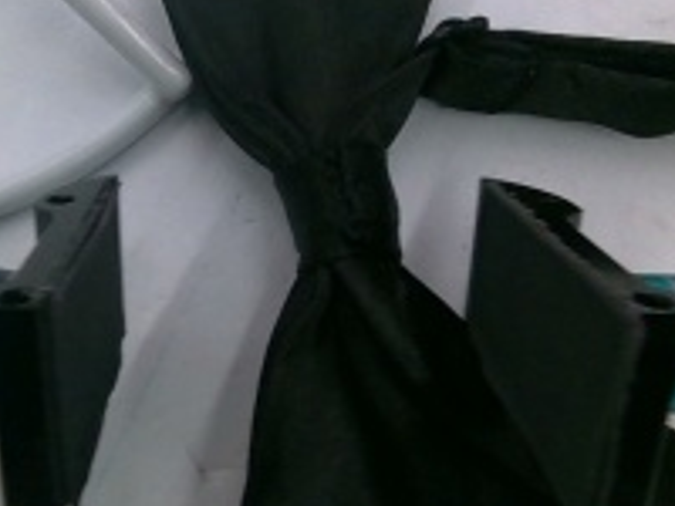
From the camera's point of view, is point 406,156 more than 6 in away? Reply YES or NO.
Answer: NO.
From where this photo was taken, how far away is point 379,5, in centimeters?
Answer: Maybe 10.6 cm.
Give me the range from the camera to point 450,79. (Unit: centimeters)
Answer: Maybe 10.8 cm.
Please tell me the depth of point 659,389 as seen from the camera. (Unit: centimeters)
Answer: It's 6.7 cm away.
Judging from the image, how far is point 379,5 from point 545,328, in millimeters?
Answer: 53 mm or so.
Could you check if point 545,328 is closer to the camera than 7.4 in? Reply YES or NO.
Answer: YES.
